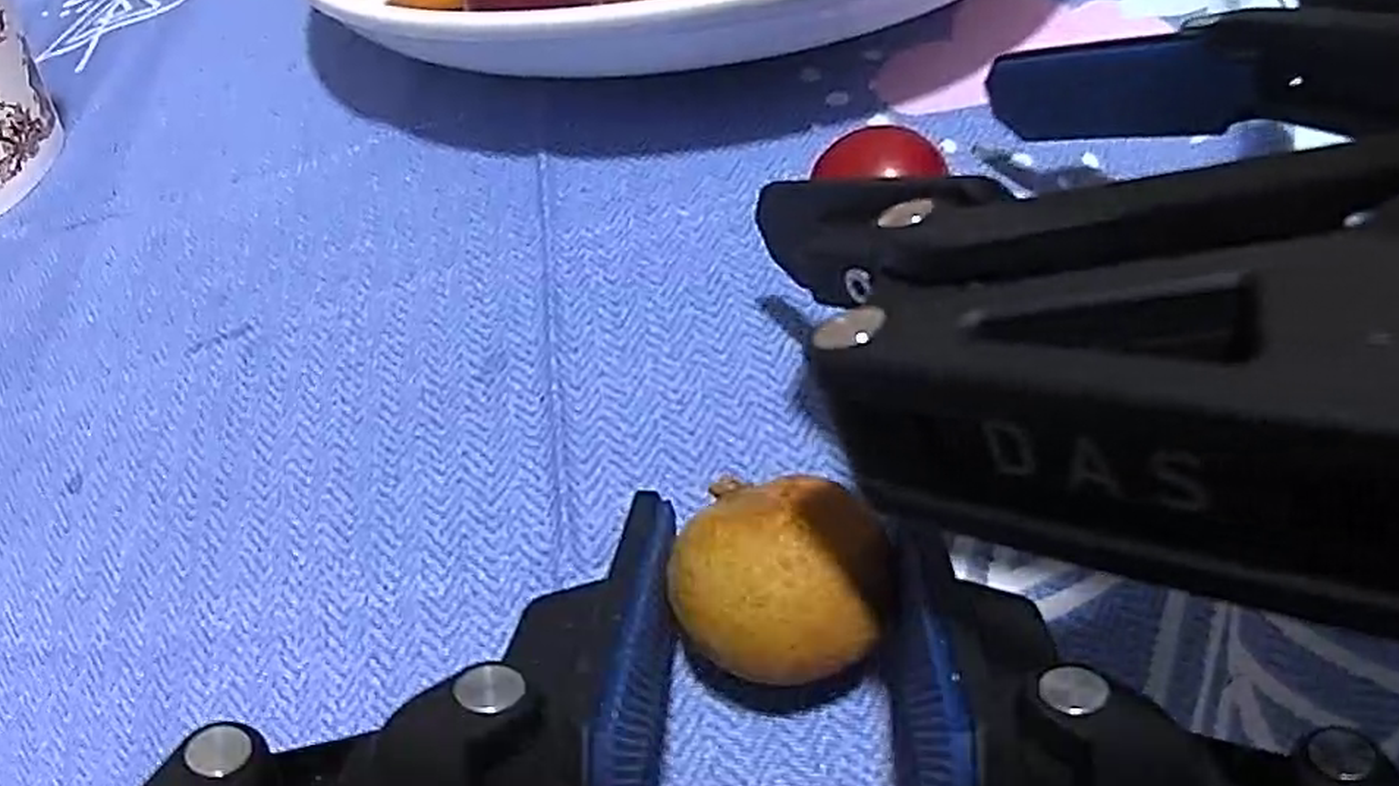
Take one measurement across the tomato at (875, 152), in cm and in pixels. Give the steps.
True size ≈ 2.2 cm
Edges: (823, 152), (939, 152)
Size in pixels = 939 − 823 = 116 px
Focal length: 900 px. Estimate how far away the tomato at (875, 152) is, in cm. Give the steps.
Distance = focal length × true size ÷ size in pixels = 900 × 2.2 ÷ 116 = 17.1 cm
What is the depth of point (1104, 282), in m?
0.073
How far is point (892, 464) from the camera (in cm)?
8.3
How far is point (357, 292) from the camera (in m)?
0.178
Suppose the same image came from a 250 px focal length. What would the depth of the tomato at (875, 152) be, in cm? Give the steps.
Distance = focal length × true size ÷ size in pixels = 250 × 2.2 ÷ 116 = 4.7 cm
